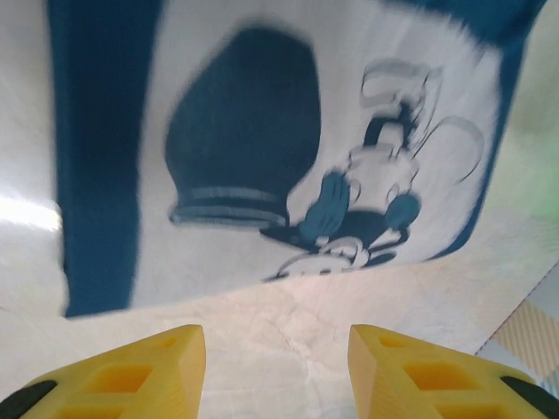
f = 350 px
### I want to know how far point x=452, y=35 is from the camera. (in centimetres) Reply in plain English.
17.3 centimeters from the camera.

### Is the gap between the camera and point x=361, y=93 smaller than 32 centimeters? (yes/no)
yes

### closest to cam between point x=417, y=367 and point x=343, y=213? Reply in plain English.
Looks like point x=417, y=367.

